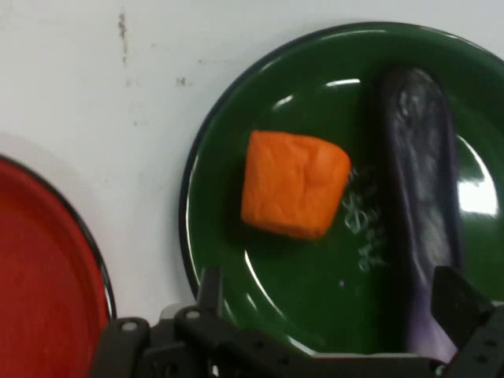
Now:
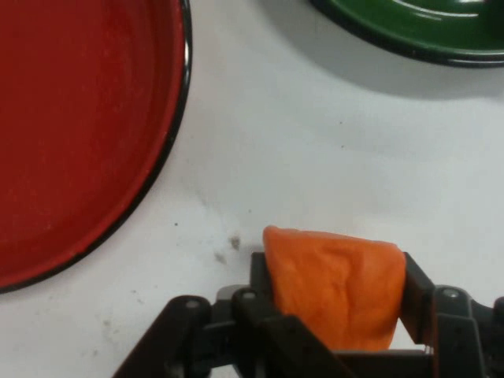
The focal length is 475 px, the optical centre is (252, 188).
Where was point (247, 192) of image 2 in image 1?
out of view
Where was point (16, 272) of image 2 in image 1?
out of view
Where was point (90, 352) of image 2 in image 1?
out of view
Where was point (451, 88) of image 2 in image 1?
out of view
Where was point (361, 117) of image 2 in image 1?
out of view
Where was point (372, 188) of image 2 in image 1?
out of view
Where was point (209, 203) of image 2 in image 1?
out of view
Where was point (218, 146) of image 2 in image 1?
out of view
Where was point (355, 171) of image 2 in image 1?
out of view
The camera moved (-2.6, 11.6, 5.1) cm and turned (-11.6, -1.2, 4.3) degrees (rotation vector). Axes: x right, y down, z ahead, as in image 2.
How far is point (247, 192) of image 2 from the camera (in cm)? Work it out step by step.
Match in image 1: out of view, so can't triangulate
Depth ≈ 24.0 cm
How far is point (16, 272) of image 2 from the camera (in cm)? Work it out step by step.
Match in image 1: out of view, so can't triangulate
Depth ≈ 24.2 cm
